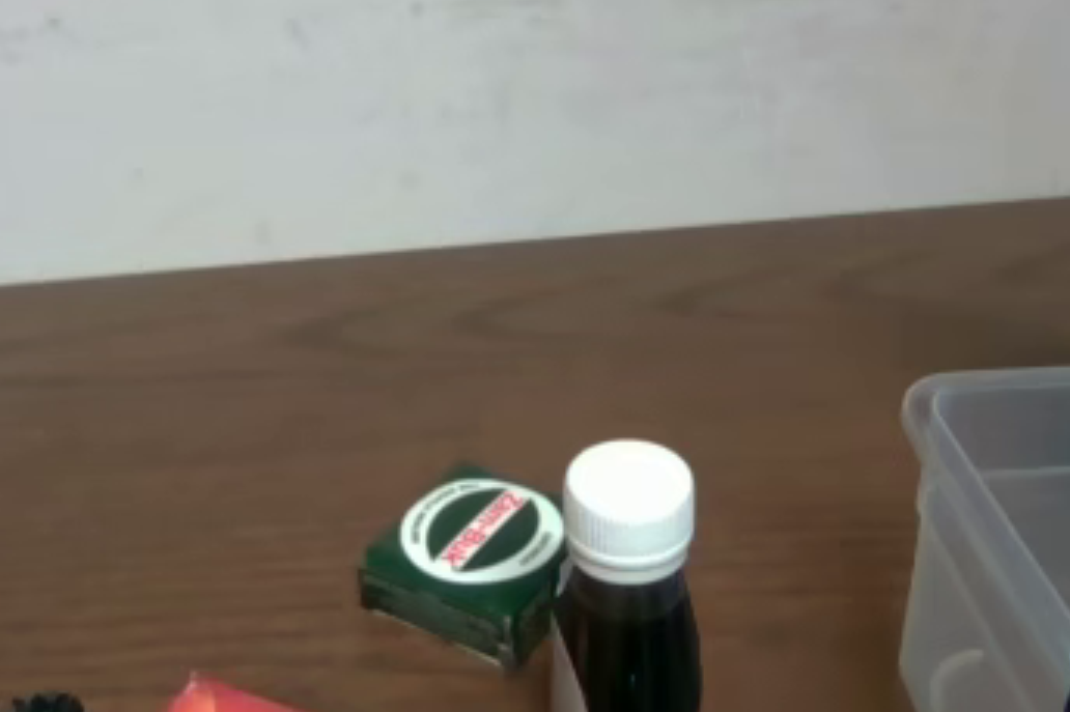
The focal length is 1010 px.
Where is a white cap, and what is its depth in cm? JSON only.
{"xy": [626, 492], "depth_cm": 22.5}
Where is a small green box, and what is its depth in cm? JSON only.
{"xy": [461, 567], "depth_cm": 33.5}
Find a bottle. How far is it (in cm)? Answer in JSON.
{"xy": [626, 638], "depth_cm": 23.5}
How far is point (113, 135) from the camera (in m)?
0.550
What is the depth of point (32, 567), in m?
0.380
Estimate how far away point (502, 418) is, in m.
0.460
